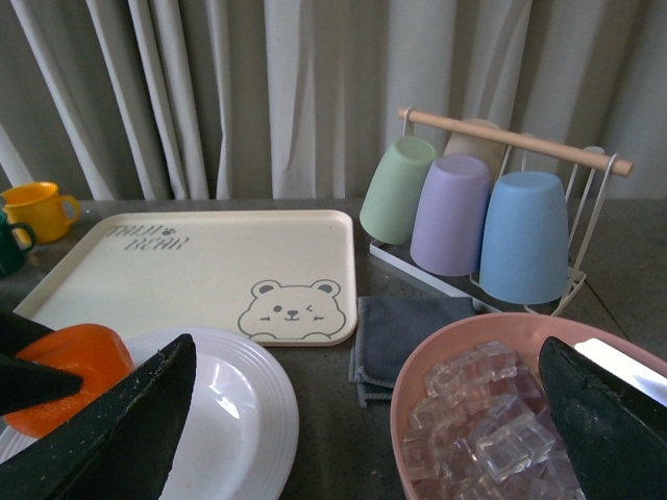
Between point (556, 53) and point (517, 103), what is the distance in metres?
0.075

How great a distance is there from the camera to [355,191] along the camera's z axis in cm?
69.5

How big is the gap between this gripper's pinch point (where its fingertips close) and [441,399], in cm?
20.9

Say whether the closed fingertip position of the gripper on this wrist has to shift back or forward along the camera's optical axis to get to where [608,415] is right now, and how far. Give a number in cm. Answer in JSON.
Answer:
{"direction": "back", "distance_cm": 2.3}

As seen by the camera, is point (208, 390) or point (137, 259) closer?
point (208, 390)

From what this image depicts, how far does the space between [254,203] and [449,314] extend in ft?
1.260

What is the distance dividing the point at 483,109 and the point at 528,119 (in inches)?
3.12

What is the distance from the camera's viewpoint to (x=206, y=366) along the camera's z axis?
0.369 m

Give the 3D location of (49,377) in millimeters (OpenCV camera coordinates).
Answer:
(-150, 65, 217)

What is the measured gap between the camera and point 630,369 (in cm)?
27.2

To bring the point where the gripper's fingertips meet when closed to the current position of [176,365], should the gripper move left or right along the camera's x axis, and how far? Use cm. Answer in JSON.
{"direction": "left", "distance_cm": 4.1}

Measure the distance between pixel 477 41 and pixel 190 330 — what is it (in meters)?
0.499

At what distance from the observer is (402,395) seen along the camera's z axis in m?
0.263

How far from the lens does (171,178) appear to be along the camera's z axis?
2.227 ft

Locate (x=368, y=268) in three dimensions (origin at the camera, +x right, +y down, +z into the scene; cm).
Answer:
(4.3, 1.7, 52.2)

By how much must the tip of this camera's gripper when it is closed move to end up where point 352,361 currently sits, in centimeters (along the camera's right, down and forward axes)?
(1.0, 7.9, 29.2)

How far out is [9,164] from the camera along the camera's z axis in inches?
25.52

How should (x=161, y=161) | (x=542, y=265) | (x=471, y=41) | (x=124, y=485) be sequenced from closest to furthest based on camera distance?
(x=124, y=485) < (x=542, y=265) < (x=471, y=41) < (x=161, y=161)

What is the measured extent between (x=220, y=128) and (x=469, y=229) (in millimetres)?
425

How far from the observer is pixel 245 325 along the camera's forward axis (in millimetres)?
439

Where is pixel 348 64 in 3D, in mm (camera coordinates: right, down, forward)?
(21, -266, 575)

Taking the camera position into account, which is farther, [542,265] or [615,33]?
[615,33]

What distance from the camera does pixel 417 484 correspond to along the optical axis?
237 mm

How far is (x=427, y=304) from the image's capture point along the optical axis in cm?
43.8

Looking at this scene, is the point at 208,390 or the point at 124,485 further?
the point at 208,390

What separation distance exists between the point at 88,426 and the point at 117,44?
0.630 metres

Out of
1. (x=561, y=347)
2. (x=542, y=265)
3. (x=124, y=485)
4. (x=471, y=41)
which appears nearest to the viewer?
(x=124, y=485)
